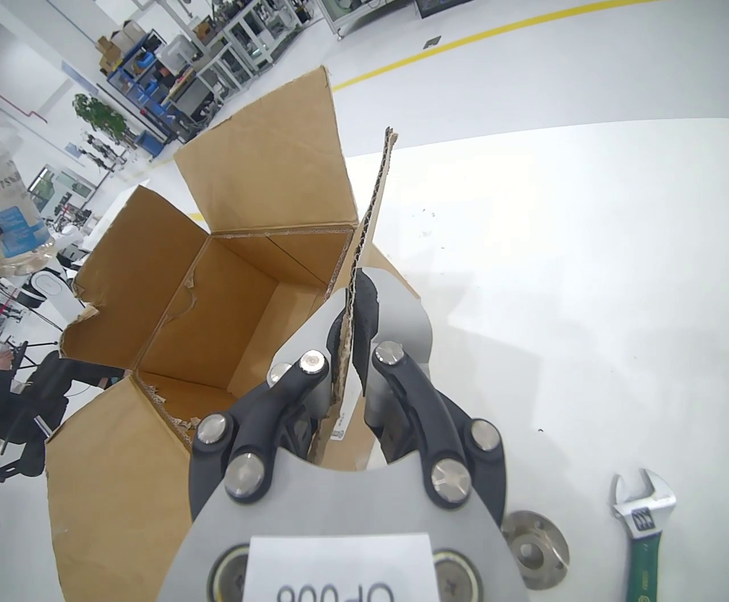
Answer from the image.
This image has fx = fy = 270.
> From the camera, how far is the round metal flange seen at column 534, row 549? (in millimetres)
The depth is 195 millimetres.
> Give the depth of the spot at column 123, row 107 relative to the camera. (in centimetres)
I'd say 440.1 centimetres.
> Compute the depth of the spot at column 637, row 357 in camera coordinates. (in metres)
It's roughly 0.222 metres from the lens.
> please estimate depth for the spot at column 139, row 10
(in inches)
Maybe 151.7 inches.
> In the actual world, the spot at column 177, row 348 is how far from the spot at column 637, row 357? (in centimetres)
approx 54.7 centimetres
